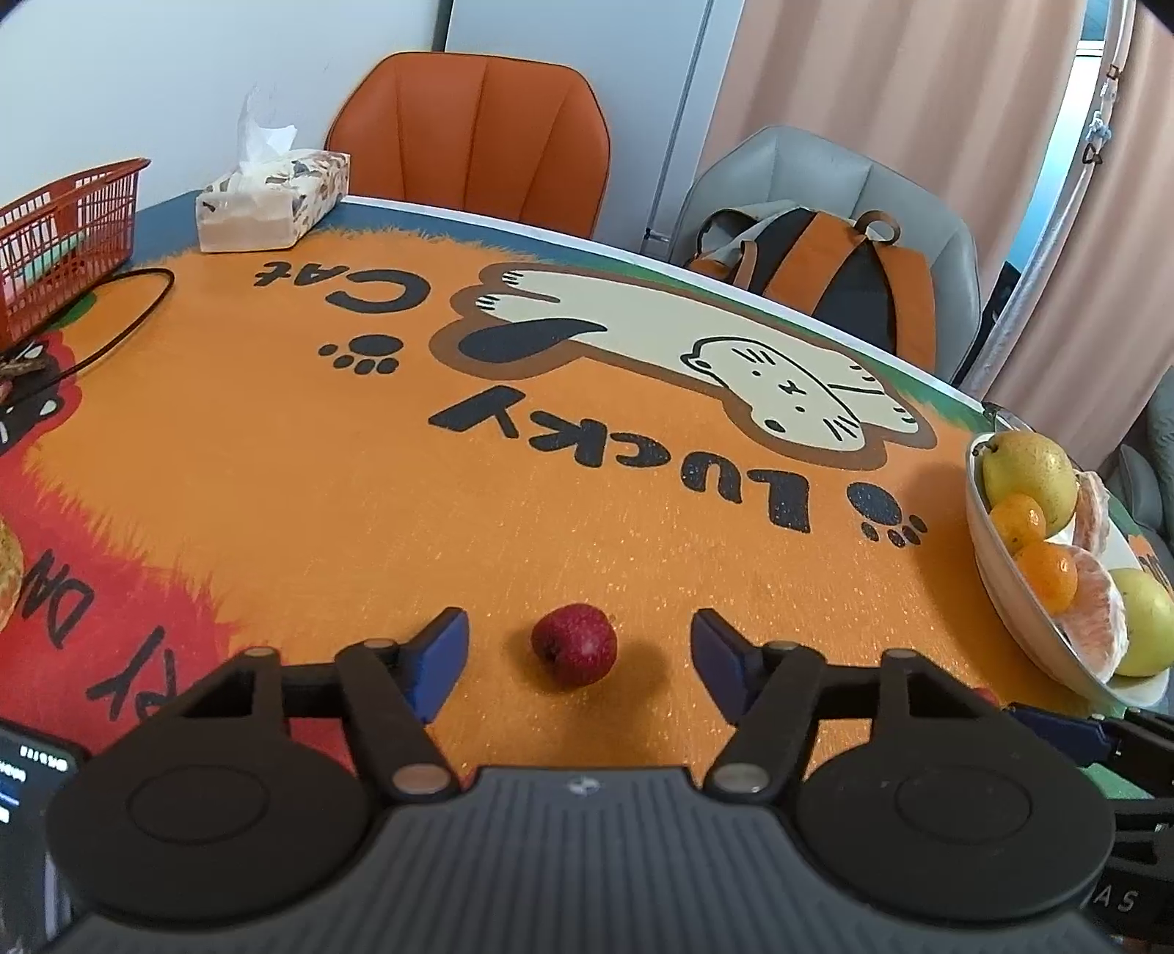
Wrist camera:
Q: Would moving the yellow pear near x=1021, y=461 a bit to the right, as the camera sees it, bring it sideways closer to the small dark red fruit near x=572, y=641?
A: no
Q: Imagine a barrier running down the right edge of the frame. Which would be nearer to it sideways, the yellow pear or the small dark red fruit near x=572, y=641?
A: the yellow pear
